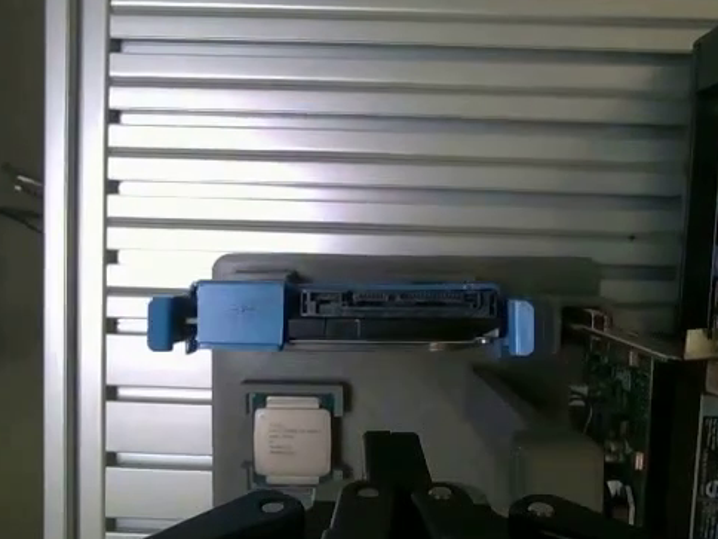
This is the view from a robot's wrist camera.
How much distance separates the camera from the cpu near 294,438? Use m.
0.313 metres
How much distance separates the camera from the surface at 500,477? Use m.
0.326 metres
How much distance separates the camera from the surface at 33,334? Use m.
1.136 metres
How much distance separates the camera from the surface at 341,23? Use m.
0.330 metres
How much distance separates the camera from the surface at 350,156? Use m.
0.332 metres
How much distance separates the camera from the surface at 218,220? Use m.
0.332 metres
